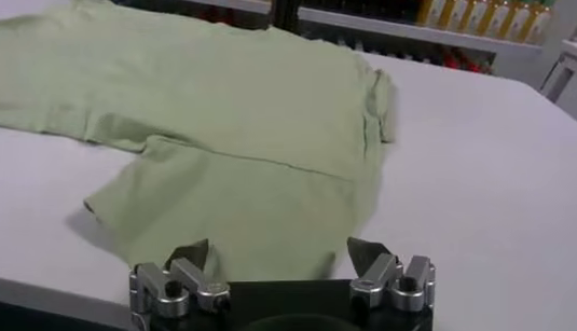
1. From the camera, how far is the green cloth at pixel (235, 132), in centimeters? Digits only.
35.5
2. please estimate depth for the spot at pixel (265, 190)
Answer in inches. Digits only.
11.4
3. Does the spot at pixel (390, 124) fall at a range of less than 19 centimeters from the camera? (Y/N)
N
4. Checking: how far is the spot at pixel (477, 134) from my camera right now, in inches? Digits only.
17.8
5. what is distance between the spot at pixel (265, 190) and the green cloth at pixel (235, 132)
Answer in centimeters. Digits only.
9.0
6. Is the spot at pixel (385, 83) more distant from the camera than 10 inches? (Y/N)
Y
